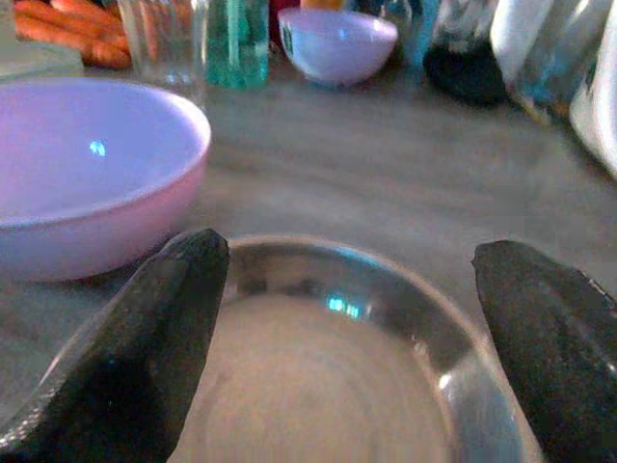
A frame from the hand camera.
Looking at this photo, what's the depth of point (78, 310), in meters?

0.178 meters

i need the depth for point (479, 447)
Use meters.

0.138 meters

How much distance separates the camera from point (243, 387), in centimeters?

15.6 centimeters

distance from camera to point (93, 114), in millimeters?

220 millimeters

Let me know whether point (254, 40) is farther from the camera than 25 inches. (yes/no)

no

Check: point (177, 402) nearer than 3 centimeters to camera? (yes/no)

no

